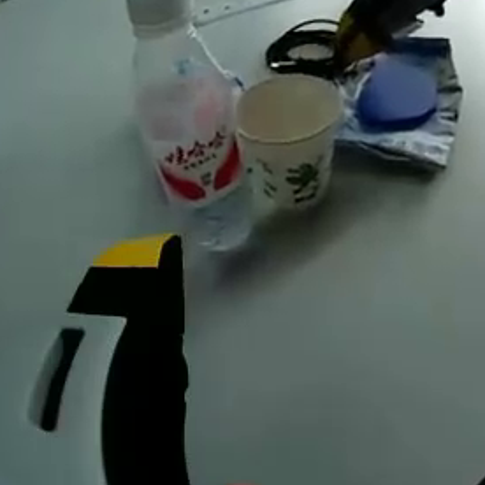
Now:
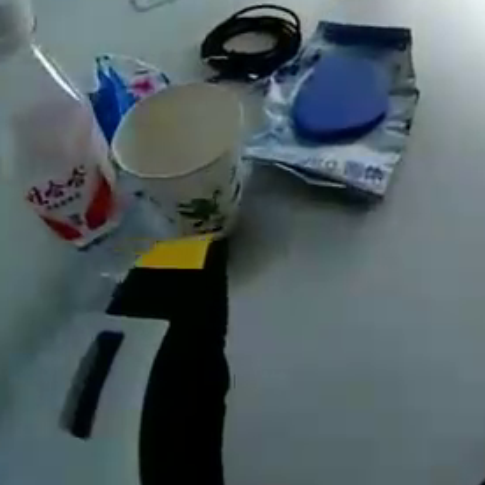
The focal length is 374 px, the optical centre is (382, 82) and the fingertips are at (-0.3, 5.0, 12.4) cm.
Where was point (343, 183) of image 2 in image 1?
[414, 157]
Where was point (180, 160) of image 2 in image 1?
[294, 129]
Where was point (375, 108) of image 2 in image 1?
[427, 102]
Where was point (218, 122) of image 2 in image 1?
[322, 100]
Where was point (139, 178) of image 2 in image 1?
[261, 144]
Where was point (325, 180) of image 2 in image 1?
[399, 155]
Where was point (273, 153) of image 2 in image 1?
[349, 137]
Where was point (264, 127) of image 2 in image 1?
[342, 115]
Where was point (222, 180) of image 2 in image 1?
[325, 148]
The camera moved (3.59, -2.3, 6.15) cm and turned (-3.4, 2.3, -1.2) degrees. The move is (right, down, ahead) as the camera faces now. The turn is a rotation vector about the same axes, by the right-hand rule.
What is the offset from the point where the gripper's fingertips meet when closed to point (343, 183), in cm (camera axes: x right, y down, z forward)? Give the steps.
In image 1: (414, 157)
Lens distortion: small
With the camera's turn undone = (414, 157) rotated by (3.4, -2.3, 1.2) degrees = (397, 134)
Parallax in x = 397 - 343 = 54 px
Pixels from centre = 397 - 382 = 15 px
Depth = (focal length * move right - pixels from centre * move ahead) / parallax = (374 * 3.59 - 15 * 6.15) / 54 = (1342.66 - 92.25) / 54 = 1250.41 / 54 = 23.2 cm
Right of the camera ≈ -2.5 cm
Down from the camera ≈ 6.5 cm
Offset = (right, down, depth) - fingertips = (-2.5, 6.5, 23.2) - (-0.3, 5.0, 12.4) = (-2.2, 1.5, 10.8) cm
Between the fingers? no
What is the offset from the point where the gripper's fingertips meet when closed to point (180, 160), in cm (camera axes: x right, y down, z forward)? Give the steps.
In image 1: (294, 129)
Lens distortion: too large to triangulate
Depth by eye ≈ 19.0 cm
Right of the camera ≈ -11.7 cm
Down from the camera ≈ 4.5 cm
Offset = (right, down, depth) - fingertips = (-11.7, 4.5, 19.0) - (-0.3, 5.0, 12.4) = (-11.4, -0.5, 6.6) cm
Between the fingers? no
